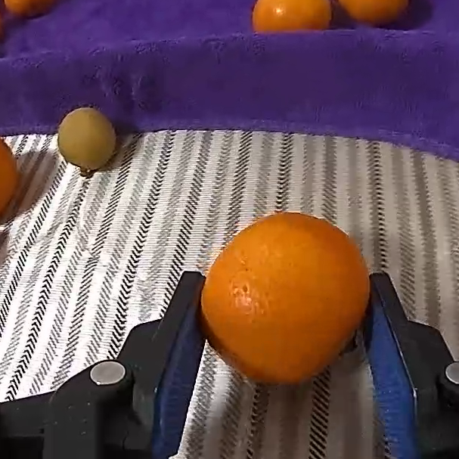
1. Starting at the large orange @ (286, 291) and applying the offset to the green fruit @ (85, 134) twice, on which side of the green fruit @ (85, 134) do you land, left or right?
left
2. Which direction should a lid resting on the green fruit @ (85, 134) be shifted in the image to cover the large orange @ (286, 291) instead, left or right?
right
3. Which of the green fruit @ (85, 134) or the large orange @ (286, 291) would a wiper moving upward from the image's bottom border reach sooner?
the large orange
